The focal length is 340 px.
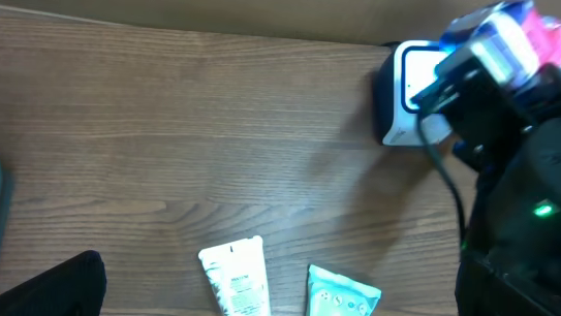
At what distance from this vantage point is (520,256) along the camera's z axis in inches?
7.59

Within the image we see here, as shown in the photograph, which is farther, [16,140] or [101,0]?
[101,0]

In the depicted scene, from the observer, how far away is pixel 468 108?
0.265 m

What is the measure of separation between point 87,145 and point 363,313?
0.396 meters

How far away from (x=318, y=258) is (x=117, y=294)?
24.1cm

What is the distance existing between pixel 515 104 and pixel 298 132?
0.267m

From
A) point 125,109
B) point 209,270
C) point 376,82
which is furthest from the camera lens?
point 376,82

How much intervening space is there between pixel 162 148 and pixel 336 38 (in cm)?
30.5

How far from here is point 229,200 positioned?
43.0 cm

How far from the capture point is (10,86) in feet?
1.413

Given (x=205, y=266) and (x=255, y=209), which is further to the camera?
(x=255, y=209)

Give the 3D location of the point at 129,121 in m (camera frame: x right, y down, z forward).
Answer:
(-0.200, -0.049, 0.440)

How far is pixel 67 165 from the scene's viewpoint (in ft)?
1.355

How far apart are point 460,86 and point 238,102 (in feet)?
0.950

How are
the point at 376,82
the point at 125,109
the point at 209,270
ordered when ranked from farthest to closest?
the point at 376,82
the point at 125,109
the point at 209,270

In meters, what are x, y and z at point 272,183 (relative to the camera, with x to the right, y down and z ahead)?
(-0.011, 0.033, 0.443)

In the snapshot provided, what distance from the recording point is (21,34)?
453 mm

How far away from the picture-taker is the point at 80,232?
0.394 metres

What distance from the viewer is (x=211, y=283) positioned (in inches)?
15.68

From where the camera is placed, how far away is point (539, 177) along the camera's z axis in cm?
16.3

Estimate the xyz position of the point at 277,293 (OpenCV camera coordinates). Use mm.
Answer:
(-4, 164, 407)

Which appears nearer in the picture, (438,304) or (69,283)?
(69,283)

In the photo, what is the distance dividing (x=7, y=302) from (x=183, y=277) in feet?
1.161
